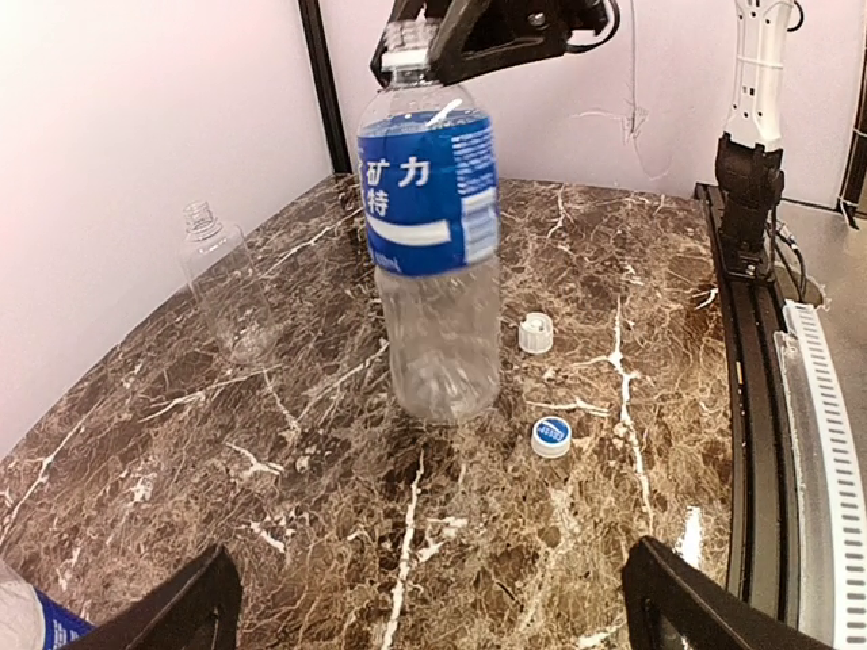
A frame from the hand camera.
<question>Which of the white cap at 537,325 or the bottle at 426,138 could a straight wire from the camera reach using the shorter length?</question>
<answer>the bottle</answer>
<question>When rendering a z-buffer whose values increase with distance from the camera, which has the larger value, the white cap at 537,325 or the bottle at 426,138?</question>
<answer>the white cap</answer>
